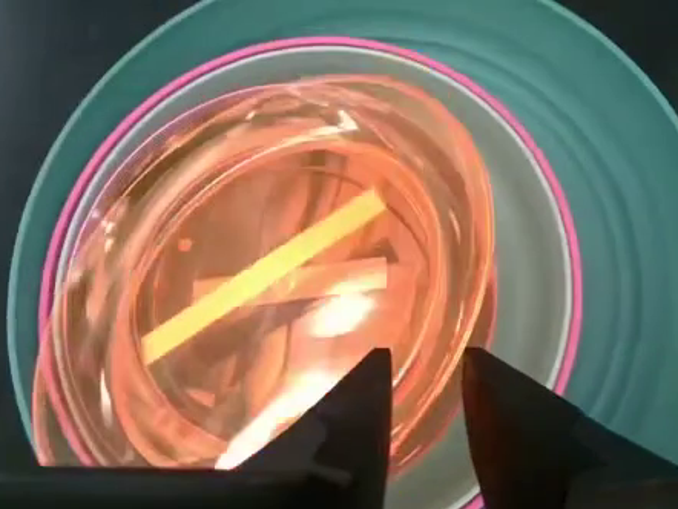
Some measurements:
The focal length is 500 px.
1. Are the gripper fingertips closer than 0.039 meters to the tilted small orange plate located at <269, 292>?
No
